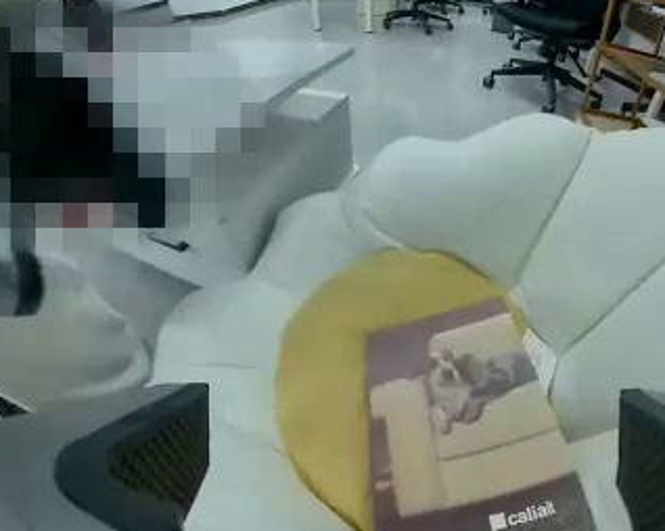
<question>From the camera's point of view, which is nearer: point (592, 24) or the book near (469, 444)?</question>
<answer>The book near (469, 444)</answer>
